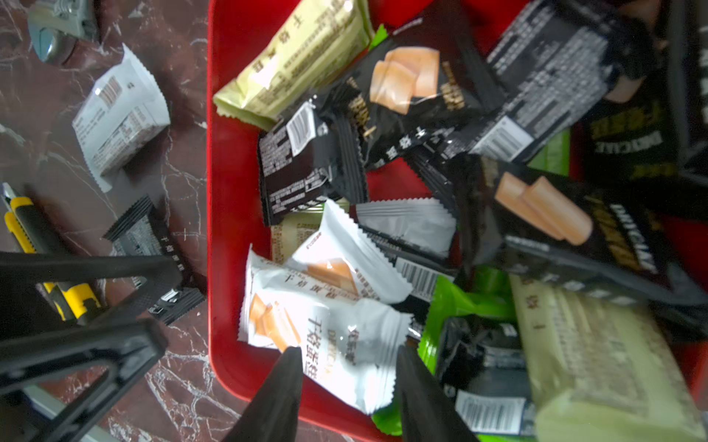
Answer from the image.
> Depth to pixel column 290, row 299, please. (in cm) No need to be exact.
Around 12 cm.
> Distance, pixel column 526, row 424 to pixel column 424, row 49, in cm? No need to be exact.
My estimate is 14 cm.
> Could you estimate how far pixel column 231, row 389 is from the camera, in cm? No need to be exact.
The camera is 12 cm from pixel column 231, row 389.
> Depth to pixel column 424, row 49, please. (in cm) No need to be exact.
10 cm, roughly.
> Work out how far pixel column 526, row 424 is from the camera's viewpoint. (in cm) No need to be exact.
Depth: 9 cm.
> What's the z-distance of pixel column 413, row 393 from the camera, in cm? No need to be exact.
7 cm, roughly.
